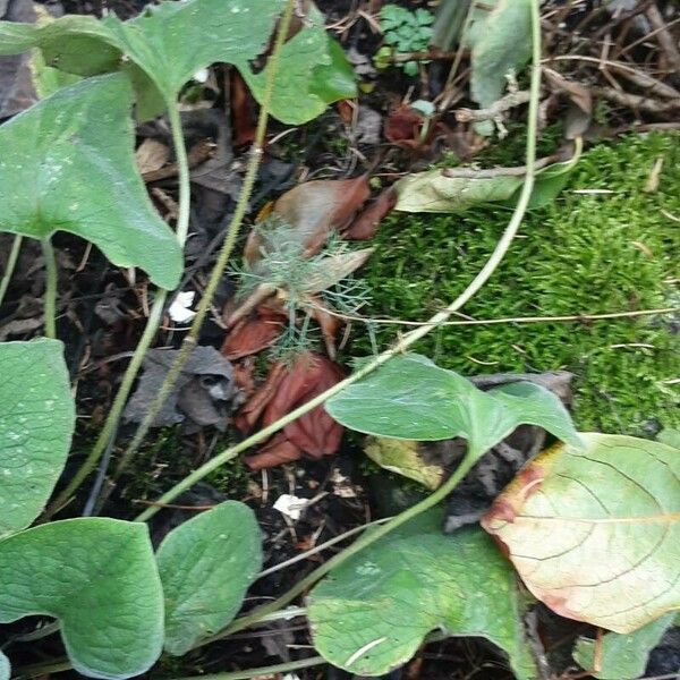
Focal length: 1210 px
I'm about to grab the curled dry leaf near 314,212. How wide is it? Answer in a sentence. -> I'd estimate 2.9cm.
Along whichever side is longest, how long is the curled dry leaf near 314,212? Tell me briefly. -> 6.9cm or so.
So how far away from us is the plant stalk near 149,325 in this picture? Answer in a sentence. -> It's 54.3cm away.
